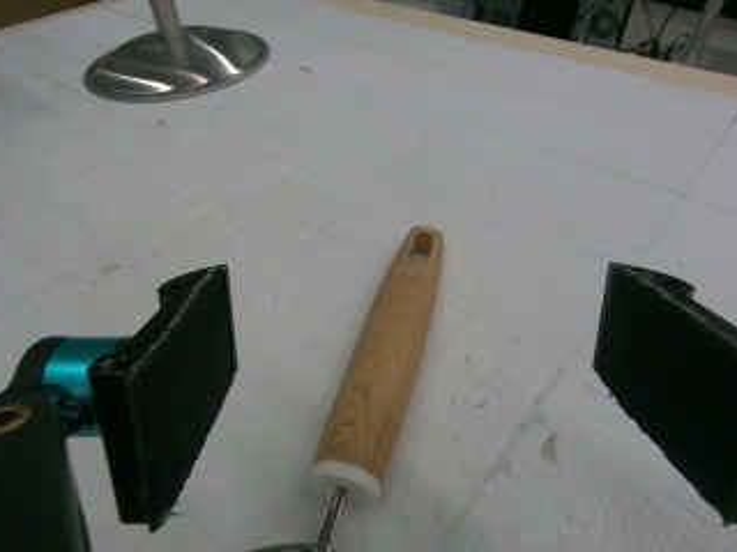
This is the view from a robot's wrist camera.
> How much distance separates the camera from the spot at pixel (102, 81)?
38.2 centimetres.
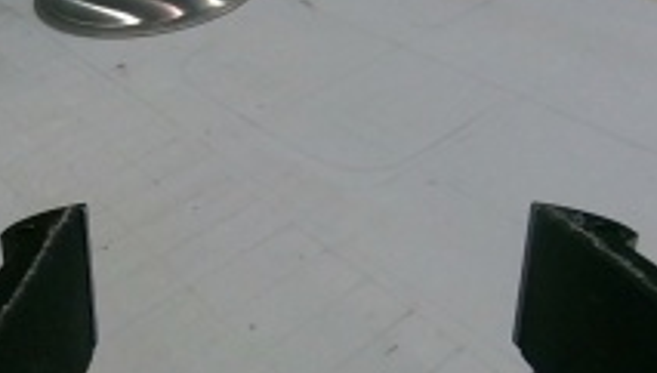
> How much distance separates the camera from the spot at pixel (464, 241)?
24.0 centimetres.
